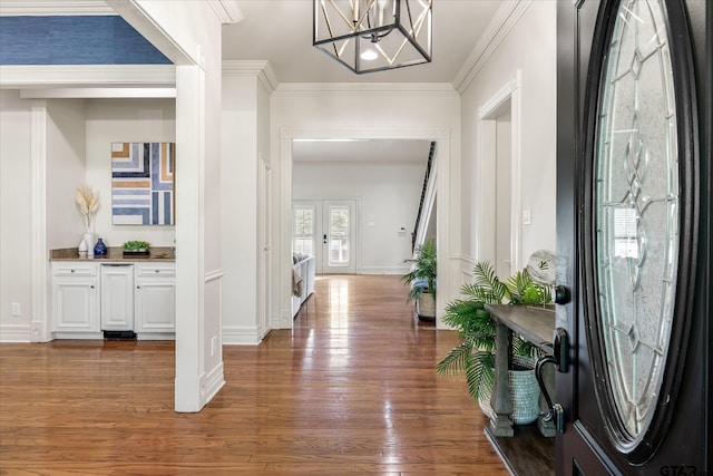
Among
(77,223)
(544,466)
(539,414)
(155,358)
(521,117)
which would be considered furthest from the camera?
(77,223)

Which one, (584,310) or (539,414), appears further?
(539,414)

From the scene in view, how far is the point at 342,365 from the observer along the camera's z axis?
4066 mm

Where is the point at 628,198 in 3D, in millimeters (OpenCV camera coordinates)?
(490, -70, 829)

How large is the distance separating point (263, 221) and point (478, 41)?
9.44 feet

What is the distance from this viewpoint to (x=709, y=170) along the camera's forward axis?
1.93 feet

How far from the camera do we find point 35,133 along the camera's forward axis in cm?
475

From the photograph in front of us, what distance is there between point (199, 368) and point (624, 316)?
9.23 ft

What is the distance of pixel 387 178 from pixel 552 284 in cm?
1009

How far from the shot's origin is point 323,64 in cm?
493

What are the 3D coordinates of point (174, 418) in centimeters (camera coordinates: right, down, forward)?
(-116, 115, 294)

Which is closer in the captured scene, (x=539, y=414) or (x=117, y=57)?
(x=539, y=414)

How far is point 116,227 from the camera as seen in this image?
5.30 meters

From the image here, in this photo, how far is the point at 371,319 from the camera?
241 inches

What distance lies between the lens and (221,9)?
3477mm

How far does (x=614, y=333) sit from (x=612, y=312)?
41 millimetres

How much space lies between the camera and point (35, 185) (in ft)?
15.6

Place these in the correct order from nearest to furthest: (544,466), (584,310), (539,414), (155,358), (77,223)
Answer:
(584,310)
(544,466)
(539,414)
(155,358)
(77,223)

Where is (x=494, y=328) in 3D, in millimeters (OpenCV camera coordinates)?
(799, 524, 2678)

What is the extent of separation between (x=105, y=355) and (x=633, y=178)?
4764mm

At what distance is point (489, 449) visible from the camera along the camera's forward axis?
2.52 meters

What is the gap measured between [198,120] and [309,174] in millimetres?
9179

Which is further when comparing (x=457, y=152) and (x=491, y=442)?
(x=457, y=152)
